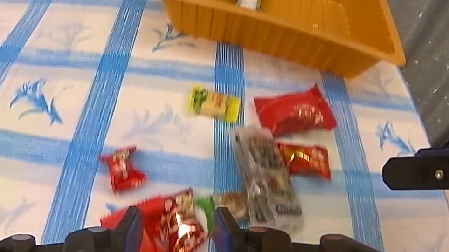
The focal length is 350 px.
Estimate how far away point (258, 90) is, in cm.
33.3
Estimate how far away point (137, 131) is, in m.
0.292
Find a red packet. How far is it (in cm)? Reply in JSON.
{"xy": [291, 113], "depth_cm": 28.2}
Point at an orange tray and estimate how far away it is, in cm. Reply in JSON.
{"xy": [324, 14], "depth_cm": 42.7}
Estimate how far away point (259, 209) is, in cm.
23.0
